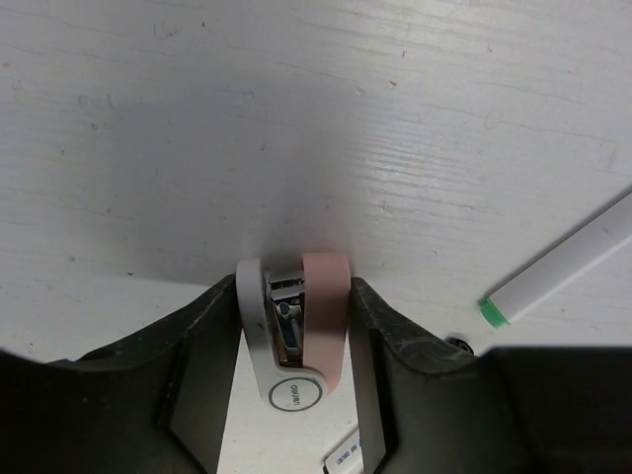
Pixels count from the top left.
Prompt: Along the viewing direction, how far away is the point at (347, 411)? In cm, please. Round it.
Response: approx. 20 cm

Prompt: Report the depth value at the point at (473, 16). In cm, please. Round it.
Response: approx. 10 cm

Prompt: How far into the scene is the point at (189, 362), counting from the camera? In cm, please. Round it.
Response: approx. 9 cm

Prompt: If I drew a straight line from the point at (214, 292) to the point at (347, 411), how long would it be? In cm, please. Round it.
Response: approx. 12 cm

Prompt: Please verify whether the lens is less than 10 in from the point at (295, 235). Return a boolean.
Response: true

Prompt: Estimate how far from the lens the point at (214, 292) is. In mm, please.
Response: approx. 123 mm

